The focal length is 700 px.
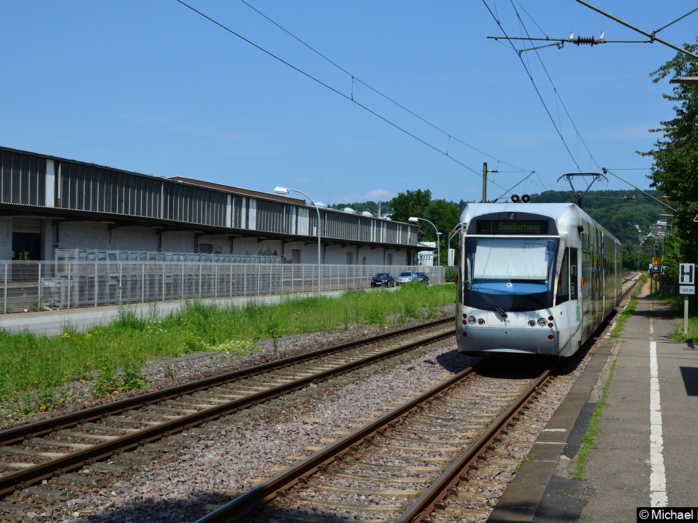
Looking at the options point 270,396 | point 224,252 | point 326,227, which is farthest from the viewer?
point 326,227

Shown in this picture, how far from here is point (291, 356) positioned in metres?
16.3

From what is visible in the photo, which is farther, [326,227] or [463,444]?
[326,227]

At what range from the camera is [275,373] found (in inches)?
531

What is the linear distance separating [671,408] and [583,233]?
217 inches

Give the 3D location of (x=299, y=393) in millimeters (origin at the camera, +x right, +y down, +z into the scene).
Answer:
(-809, 2171, 11557)

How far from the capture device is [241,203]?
1907 inches

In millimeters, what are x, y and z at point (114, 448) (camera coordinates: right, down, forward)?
(-2579, 2055, 7688)

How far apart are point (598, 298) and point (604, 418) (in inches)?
392

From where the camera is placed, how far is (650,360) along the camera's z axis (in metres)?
15.4

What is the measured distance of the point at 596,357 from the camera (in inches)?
645

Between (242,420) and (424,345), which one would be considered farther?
(424,345)

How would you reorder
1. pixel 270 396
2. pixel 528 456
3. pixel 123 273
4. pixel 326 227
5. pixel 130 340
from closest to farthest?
pixel 528 456, pixel 270 396, pixel 130 340, pixel 123 273, pixel 326 227

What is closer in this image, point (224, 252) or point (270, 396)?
point (270, 396)

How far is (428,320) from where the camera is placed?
28.5 metres

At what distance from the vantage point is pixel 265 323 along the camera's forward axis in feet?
70.7

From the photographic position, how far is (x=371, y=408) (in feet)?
34.1

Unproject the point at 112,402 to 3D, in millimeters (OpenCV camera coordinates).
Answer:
(-3528, 2100, 10427)

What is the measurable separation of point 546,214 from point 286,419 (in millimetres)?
6564

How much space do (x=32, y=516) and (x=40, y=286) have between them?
68.4ft

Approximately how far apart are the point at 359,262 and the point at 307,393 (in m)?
57.2

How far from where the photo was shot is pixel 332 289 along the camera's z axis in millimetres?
48368

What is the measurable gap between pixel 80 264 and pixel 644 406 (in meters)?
21.9
